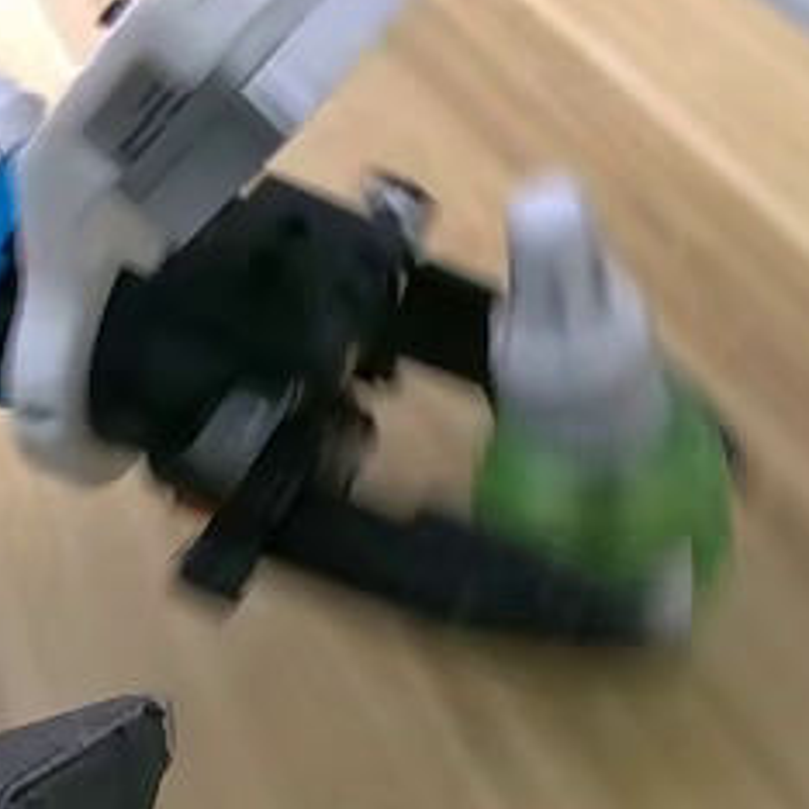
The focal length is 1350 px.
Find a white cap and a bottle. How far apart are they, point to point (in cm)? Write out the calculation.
White cap: at (575, 357), depth ≈ 24.1 cm
Bottle: at (606, 471), depth ≈ 25.1 cm
Offset in the image plane ≈ 2.0 cm
Depth offset = 25.1 − 24.1 = 1.0 cm
Distance = √(offset in the image plane² + depth offset²) = √(2.0² + 1.0²) = 2.2 cm
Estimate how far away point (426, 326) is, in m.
0.271
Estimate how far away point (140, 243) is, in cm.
21.9
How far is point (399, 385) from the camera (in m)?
0.339
